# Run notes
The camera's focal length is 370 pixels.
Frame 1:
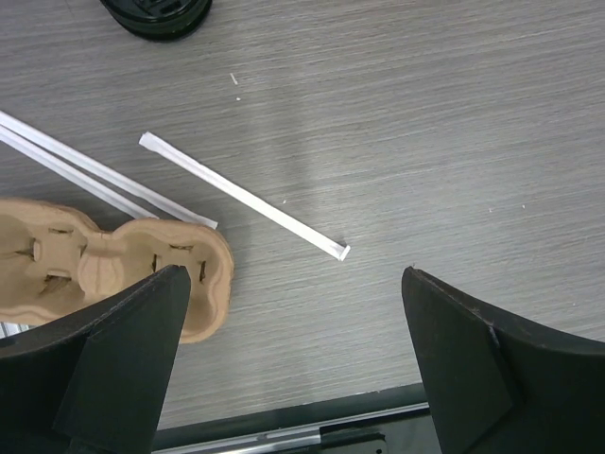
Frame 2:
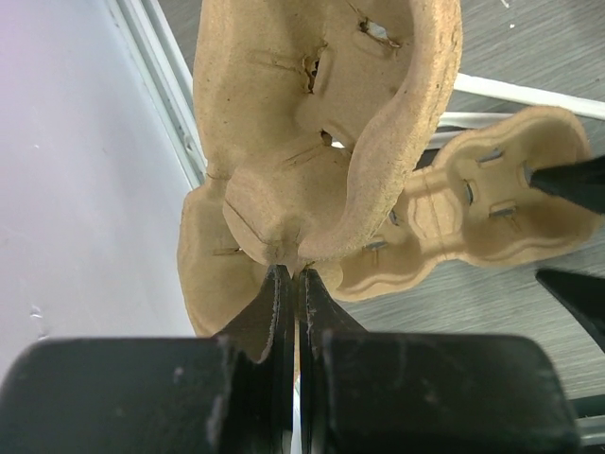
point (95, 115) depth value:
296 millimetres
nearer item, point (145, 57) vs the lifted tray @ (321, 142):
the lifted tray @ (321, 142)
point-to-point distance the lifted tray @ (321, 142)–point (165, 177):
251 millimetres
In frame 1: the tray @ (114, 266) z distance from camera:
299 millimetres
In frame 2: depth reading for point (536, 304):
311 millimetres
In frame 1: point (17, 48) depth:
315 millimetres
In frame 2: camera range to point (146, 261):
299 millimetres
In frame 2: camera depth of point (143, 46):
350 millimetres
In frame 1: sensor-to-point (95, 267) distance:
298 millimetres
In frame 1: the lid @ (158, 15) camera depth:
285 millimetres
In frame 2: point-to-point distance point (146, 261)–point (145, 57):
201 millimetres
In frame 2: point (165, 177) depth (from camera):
359 millimetres
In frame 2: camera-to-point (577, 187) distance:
213 millimetres
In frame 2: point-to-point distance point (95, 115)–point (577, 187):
344 millimetres
